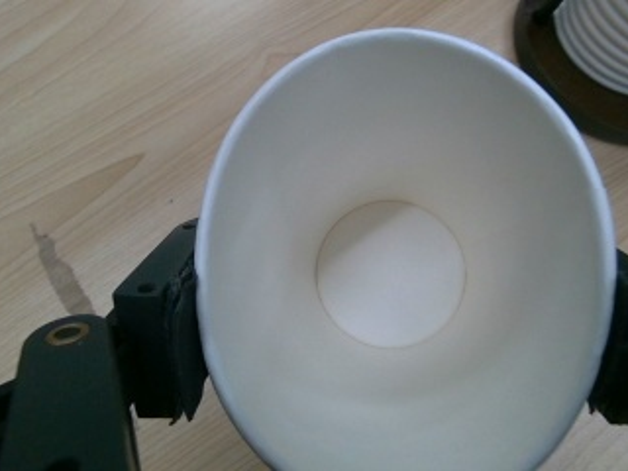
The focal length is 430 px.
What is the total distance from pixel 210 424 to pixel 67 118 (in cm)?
14.4

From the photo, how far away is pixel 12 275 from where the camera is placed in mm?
174

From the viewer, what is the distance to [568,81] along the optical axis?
0.181 metres

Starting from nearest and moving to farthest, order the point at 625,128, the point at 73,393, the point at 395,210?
the point at 73,393
the point at 395,210
the point at 625,128

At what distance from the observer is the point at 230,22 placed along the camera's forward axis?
8.01 inches

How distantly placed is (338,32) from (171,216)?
0.116 m

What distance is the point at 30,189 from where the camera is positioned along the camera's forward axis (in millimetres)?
183

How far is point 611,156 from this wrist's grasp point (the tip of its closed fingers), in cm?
14.7

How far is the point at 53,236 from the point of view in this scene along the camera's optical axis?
0.178 m

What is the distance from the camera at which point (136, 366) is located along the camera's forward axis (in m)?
0.070

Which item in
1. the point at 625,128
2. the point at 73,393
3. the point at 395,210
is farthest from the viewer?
the point at 625,128

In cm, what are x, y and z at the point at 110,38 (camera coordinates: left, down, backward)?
(9.4, -9.2, -20.1)

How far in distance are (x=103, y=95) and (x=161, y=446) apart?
15.0cm

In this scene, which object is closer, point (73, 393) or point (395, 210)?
point (73, 393)

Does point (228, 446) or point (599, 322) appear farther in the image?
point (228, 446)

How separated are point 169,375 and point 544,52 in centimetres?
20.1

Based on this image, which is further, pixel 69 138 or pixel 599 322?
pixel 69 138

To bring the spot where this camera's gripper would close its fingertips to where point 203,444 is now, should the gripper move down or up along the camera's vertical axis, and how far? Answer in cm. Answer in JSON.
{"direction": "down", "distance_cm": 7.0}

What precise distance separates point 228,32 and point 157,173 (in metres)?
0.076

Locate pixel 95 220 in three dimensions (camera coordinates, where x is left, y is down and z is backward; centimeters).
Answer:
(9.0, -0.6, -18.0)

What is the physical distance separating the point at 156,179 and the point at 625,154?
8.22 inches

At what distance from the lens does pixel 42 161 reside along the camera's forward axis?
18.6 cm

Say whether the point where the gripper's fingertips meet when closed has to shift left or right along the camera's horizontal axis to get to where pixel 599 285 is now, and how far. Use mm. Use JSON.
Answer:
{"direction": "right", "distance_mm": 35}

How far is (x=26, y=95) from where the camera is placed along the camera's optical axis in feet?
0.636

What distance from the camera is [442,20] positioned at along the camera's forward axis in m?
0.204

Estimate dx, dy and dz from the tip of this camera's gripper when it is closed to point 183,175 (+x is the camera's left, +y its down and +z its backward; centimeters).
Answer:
(7.0, -3.3, -7.2)

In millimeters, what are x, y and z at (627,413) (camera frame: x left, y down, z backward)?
(-54, 31, -70)
